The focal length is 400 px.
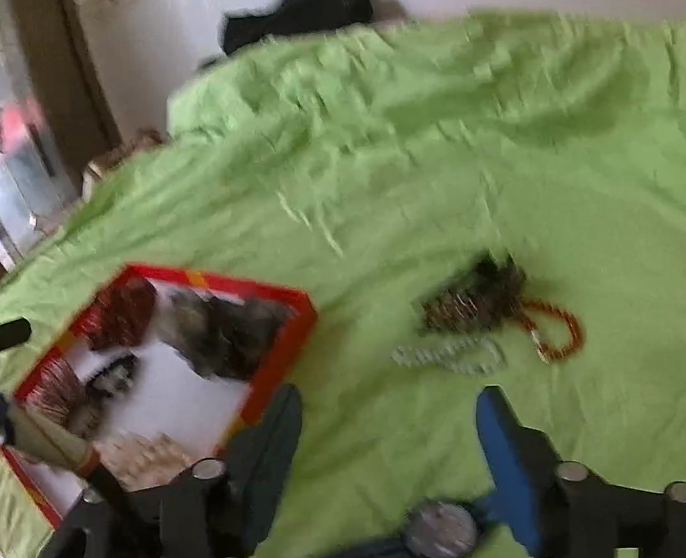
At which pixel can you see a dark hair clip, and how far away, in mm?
(472, 294), 271 mm

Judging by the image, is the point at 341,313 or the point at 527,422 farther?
the point at 341,313

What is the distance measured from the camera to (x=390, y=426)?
240 mm

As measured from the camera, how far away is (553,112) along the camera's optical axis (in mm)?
428

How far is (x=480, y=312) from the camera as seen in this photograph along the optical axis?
270 mm

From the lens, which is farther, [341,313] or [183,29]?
[183,29]

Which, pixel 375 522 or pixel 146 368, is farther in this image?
pixel 146 368

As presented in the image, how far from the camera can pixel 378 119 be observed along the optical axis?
54.3 centimetres

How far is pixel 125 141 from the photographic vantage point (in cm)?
118.5

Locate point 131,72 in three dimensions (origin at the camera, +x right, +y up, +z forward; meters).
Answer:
(-0.711, 0.671, 1.032)

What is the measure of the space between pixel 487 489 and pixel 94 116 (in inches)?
55.67

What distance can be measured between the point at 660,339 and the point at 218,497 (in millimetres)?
303

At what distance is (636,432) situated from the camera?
0.597ft

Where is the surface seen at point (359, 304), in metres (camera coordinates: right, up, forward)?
(0.014, -0.021, 0.327)

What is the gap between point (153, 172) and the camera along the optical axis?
0.645 meters

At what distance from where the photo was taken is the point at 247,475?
0.250ft

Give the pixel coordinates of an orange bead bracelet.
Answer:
(562, 336)

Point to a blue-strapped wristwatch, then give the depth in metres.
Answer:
(434, 535), 0.171 metres

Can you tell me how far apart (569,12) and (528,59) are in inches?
13.18

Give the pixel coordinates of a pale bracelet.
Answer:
[453,358]

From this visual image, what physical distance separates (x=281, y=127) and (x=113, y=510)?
2.030 feet
